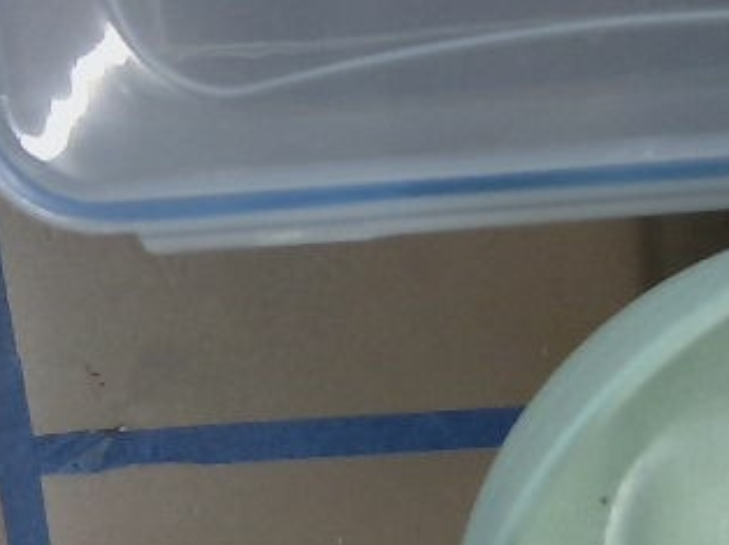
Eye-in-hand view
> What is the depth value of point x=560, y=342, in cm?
24.6 centimetres
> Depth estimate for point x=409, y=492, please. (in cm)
25.6 centimetres
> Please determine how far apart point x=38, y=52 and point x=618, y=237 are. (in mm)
130 millimetres
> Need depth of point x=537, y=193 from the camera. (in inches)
6.2 inches
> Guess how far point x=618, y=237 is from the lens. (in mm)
240 millimetres
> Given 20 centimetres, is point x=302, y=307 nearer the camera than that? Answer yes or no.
no
